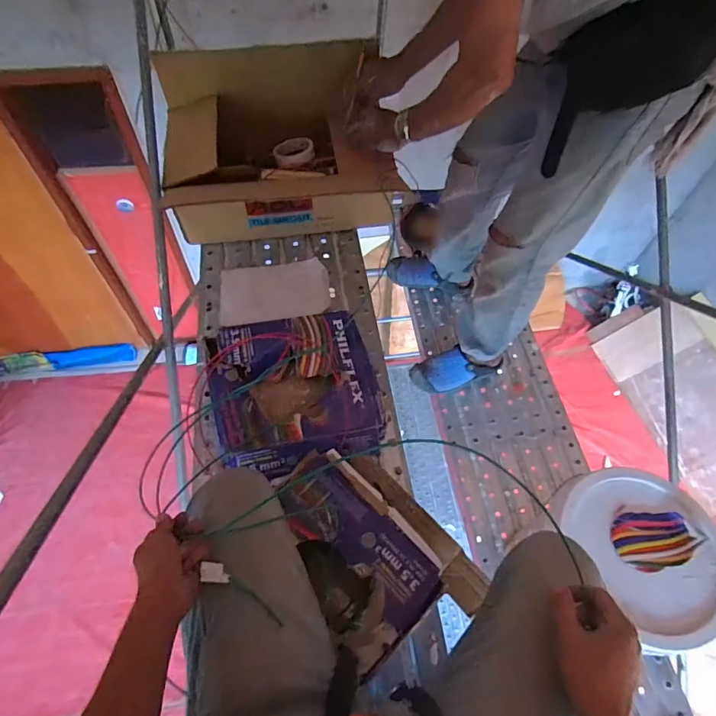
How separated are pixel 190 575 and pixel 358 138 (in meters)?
0.915

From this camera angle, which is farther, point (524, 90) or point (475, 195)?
point (475, 195)

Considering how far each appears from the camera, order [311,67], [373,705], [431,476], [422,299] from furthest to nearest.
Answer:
1. [431,476]
2. [422,299]
3. [311,67]
4. [373,705]

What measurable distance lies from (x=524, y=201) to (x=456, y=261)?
1.686 ft

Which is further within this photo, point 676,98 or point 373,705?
point 676,98

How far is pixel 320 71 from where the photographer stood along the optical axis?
1029 mm

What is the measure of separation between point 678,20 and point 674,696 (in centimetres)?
130.1

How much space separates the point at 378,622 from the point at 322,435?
0.973ft

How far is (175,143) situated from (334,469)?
2.488 feet

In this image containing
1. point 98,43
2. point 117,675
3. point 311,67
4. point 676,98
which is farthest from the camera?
point 98,43

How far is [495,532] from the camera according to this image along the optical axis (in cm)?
115.9

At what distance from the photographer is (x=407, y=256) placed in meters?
1.616

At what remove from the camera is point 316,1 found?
2.038 m

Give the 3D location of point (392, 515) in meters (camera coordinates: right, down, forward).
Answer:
(0.054, 0.245, 0.703)

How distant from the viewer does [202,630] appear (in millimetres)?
467

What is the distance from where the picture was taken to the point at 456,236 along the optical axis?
4.298ft

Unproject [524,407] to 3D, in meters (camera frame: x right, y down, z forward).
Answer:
(0.499, 0.148, 1.357)

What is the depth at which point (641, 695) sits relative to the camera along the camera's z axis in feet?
3.240

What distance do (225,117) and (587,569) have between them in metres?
1.105

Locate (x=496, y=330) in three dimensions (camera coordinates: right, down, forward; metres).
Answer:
(0.359, -0.072, 1.169)

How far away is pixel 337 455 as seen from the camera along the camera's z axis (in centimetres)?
74.5

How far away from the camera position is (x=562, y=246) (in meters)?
0.960

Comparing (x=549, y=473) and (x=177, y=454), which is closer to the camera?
(x=177, y=454)
